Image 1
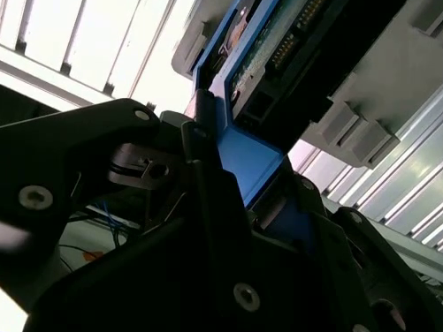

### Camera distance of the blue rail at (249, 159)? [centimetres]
roughly 12.8 centimeters

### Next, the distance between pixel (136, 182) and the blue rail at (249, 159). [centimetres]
roughly 4.2 centimeters

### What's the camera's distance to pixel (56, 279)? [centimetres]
roughly 6.9 centimeters

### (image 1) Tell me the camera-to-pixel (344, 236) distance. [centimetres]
roughly 9.9 centimeters

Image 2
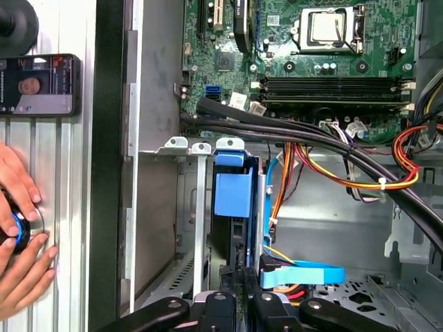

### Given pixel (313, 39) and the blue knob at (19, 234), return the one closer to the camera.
pixel (313, 39)

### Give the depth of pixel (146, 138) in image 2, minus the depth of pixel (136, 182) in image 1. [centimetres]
12.6 centimeters

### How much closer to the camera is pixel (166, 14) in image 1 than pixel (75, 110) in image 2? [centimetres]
7.3 centimeters

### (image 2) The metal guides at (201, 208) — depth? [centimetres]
roughly 17.3 centimeters

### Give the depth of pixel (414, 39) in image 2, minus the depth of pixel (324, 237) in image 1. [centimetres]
18.5 centimeters

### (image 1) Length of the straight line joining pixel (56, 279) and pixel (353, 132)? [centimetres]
roughly 27.4 centimeters

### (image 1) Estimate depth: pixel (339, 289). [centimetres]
roughly 7.7 centimeters

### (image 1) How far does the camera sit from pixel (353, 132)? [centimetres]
roughly 29.6 centimeters

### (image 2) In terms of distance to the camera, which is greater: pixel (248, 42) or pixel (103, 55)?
pixel (248, 42)

